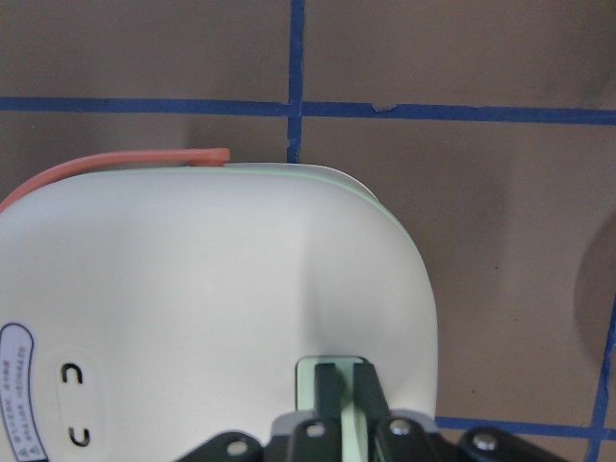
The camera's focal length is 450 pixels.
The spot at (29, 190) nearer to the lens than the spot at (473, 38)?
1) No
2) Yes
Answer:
2
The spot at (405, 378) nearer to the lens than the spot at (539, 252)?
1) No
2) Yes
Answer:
2
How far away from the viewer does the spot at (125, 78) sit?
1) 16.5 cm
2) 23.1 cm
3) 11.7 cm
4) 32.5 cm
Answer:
4
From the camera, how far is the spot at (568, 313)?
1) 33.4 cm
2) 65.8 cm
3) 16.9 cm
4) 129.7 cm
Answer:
1
